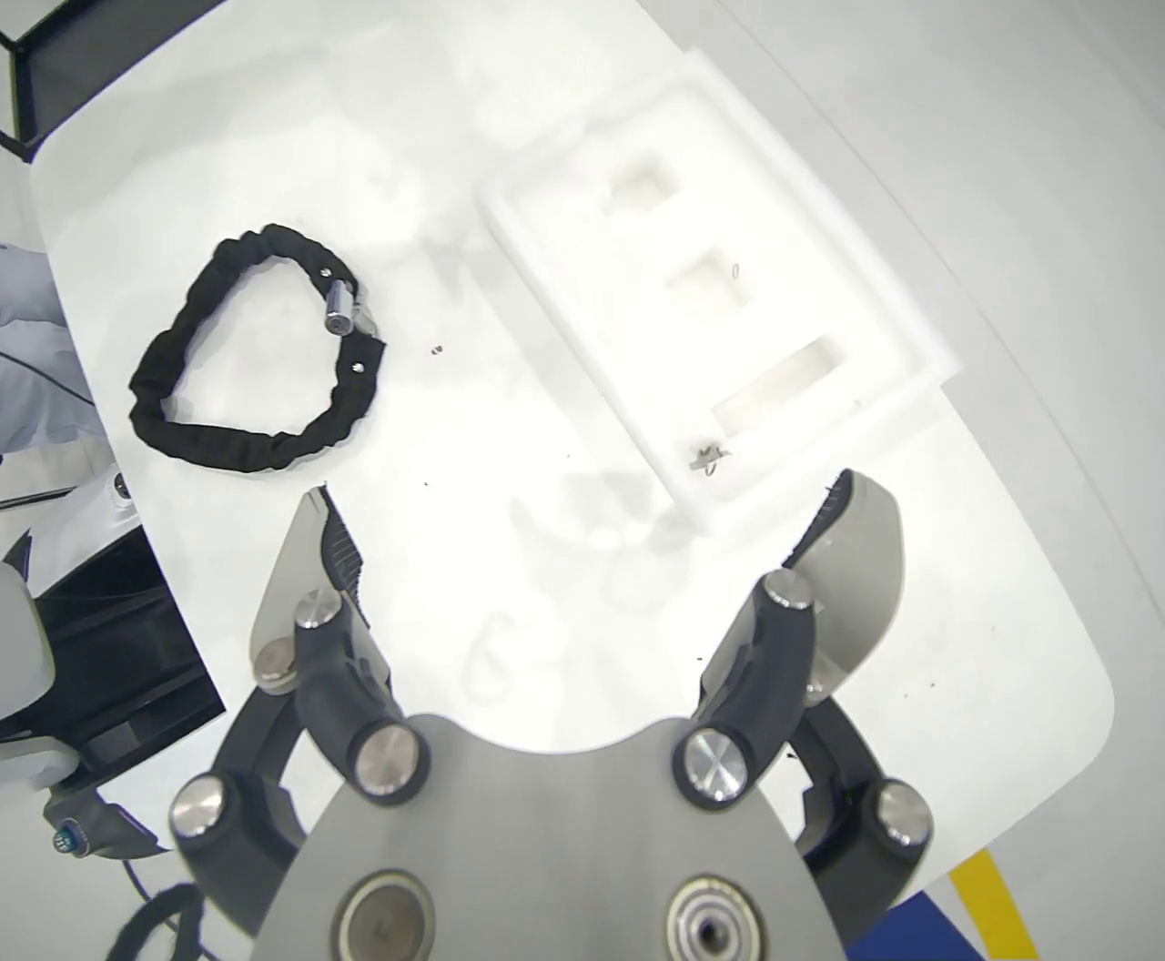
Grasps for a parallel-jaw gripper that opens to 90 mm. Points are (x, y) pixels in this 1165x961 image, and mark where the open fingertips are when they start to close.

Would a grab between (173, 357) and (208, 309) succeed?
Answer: No

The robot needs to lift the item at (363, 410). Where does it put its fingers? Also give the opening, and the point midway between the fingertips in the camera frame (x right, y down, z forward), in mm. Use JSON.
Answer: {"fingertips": [[228, 473], [247, 425]], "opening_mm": 41, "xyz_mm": [-267, -9, 342]}

